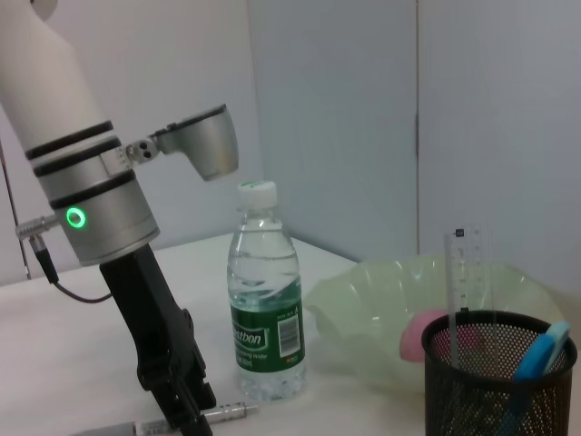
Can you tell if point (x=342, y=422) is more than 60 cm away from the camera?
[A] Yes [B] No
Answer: [B]
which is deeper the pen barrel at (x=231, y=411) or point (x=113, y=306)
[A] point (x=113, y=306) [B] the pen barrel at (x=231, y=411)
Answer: [A]
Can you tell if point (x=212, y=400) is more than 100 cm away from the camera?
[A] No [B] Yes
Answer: [A]
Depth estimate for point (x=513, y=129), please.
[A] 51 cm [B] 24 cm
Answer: [A]
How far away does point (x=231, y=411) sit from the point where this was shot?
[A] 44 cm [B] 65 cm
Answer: [A]
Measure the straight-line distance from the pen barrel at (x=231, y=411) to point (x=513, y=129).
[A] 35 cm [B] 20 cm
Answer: [A]
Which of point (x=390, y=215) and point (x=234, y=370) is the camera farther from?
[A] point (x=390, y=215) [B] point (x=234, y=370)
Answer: [A]
